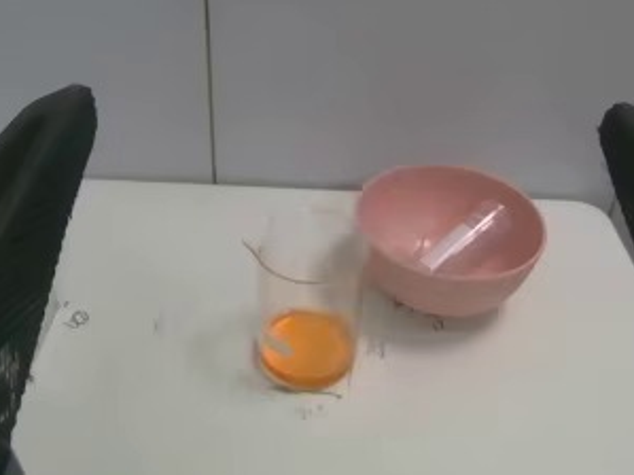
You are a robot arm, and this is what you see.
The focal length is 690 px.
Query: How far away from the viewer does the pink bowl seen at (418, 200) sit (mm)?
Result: 607mm
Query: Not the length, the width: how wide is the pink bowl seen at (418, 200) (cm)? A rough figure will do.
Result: 14cm
